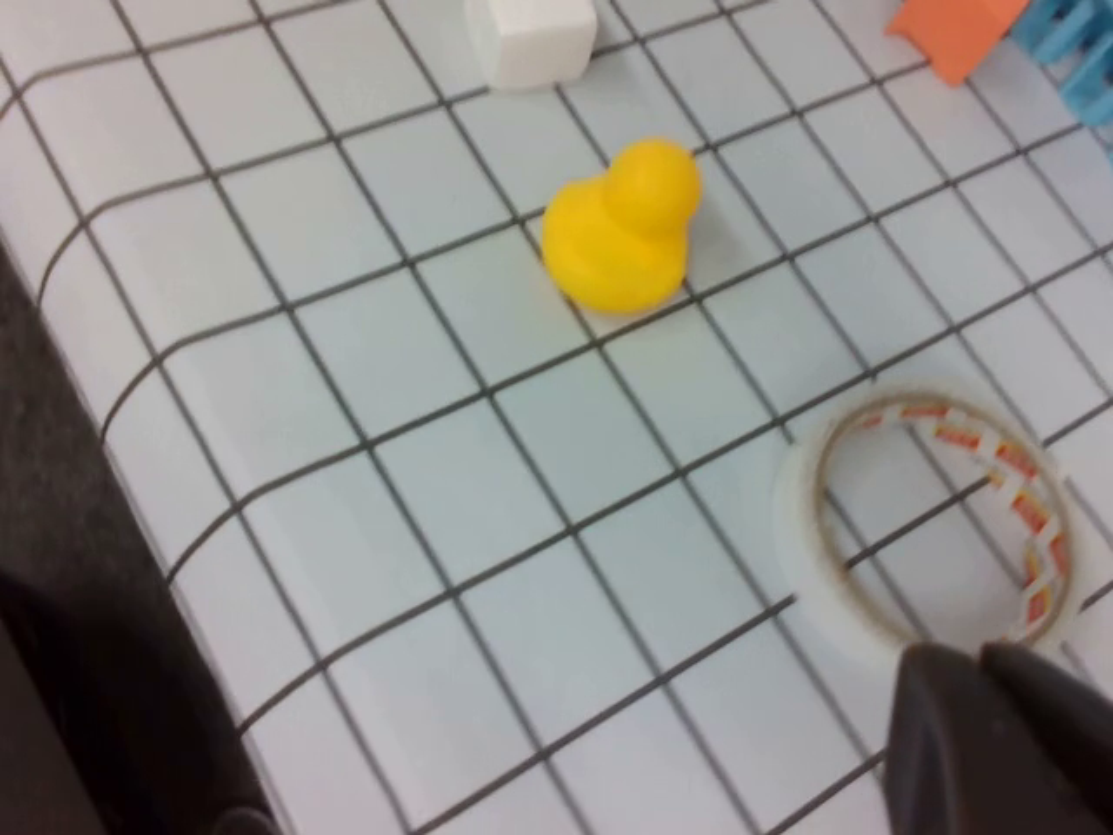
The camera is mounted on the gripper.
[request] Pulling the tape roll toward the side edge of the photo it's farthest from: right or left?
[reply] left
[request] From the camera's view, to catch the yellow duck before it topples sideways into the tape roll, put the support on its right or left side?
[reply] right
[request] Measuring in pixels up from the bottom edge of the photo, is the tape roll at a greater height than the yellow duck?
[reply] no
